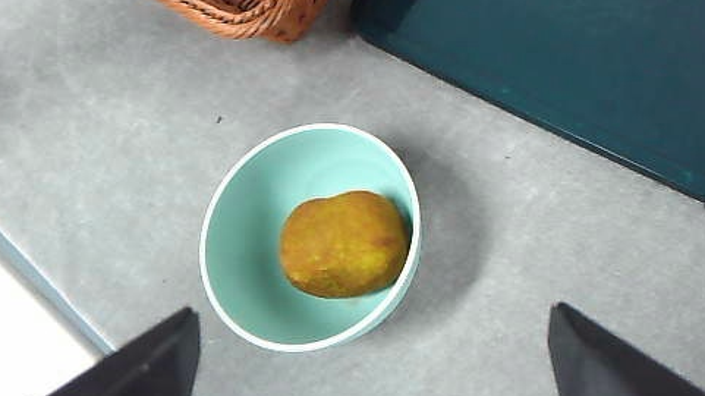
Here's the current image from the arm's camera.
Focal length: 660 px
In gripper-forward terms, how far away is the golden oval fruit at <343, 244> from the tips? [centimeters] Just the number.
19.5
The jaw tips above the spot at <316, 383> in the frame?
yes
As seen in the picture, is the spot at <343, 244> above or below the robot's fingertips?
above
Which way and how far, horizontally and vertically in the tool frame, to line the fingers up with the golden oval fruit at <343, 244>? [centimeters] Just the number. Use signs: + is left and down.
(+1.6, +8.6)
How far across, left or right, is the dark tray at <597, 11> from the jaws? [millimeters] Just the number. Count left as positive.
-131
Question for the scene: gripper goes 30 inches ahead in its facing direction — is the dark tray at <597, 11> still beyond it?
no
